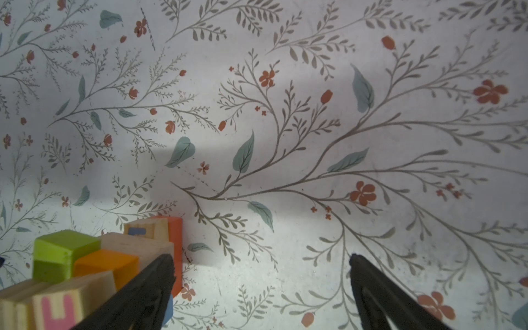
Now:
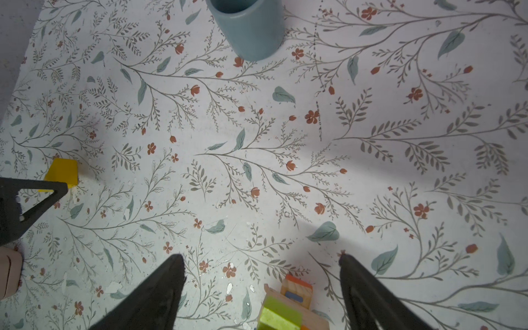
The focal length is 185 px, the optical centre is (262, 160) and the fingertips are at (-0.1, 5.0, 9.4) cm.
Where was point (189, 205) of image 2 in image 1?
[53, 185]
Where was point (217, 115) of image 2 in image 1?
[56, 73]
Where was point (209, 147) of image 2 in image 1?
[57, 112]
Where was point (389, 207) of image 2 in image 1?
[235, 91]
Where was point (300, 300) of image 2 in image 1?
[143, 233]
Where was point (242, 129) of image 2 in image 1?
[81, 76]
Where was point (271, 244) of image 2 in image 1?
[134, 190]
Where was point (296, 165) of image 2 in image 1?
[138, 89]
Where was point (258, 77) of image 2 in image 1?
[82, 10]
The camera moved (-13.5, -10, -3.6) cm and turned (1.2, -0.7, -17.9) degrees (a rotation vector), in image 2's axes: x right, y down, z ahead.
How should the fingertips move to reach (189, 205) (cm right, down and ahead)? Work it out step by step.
In image 1: (53, 185)
Lens distortion: small
Without the rotation = (53, 185) rotated by (-1.2, 0.7, 17.9) degrees = (60, 124)
Disparity in x = 60 − 189 = -129 px
Pixels from centre = 60 − 262 = -202 px
Depth = (focal length × move right − pixels from centre × move ahead) / disparity = (185 × (-13.5) − (-202) × (-3.6)) / (-129) = (-2497.5 − 727.2) / (-129) = -3224.7 / (-129) = 25.0 cm
Right of the camera ≈ -9.8 cm
Down from the camera ≈ 5.6 cm
From the fingertips = (right, down, depth) − fingertips = (-9.8, 5.6, 25.0) − (-0.1, 5.0, 9.4) = (-9.7, 0.6, 15.6) cm
Between the fingers? no
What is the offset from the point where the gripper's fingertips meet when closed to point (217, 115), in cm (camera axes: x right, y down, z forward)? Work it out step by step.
In image 1: (56, 73)
Lens distortion: small
Without the rotation = (56, 73) rotated by (-1.2, 0.7, 17.9) degrees = (99, 22)
Disparity in x = 99 − 217 = -118 px
Pixels from centre = 99 − 262 = -163 px
Depth = (focal length × move right − pixels from centre × move ahead) / disparity = (185 × (-13.5) − (-163) × (-3.6)) / (-118) = (-2497.5 − 586.8) / (-118) = -3084.3 / (-118) = 26.1 cm
Right of the camera ≈ -6.3 cm
Down from the camera ≈ -5.9 cm
From the fingertips = (right, down, depth) − fingertips = (-6.3, -5.9, 26.1) − (-0.1, 5.0, 9.4) = (-6.2, -10.9, 16.7) cm
Between the fingers? no
